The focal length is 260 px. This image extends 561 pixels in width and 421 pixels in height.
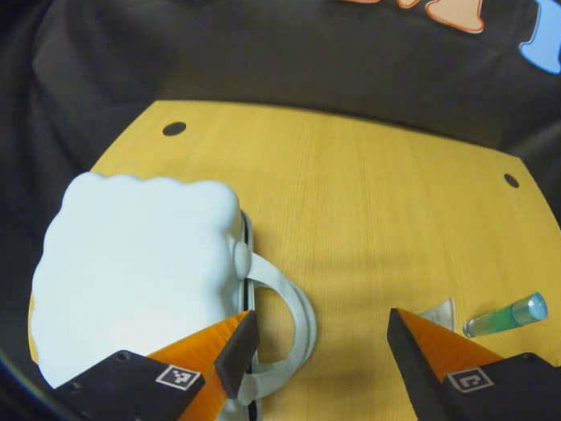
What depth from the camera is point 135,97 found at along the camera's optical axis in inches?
22.24

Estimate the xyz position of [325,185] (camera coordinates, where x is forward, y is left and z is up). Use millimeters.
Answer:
(434, -76, 50)

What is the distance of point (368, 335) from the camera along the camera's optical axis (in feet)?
0.921

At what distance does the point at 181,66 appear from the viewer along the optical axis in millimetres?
485

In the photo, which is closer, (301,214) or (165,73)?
(301,214)

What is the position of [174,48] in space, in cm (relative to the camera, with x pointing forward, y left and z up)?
(44.0, 26.4, 40.4)

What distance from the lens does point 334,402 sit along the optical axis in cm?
22.4

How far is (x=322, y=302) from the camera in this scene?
1.013ft

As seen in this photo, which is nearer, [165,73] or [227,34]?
[227,34]

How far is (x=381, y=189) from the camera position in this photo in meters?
0.435

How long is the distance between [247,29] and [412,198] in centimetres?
50.7

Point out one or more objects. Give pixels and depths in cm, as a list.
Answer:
- bare wooden table (360,204): 41.1 cm

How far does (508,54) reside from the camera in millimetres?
298

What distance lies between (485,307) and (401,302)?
163 millimetres

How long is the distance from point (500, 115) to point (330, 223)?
567mm

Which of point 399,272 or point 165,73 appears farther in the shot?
point 165,73

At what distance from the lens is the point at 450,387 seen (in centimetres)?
5.4

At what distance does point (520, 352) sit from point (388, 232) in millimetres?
364
